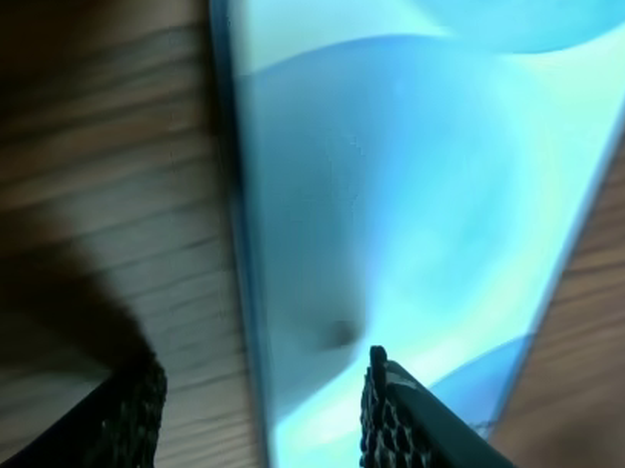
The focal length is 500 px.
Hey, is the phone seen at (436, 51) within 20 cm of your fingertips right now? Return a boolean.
True
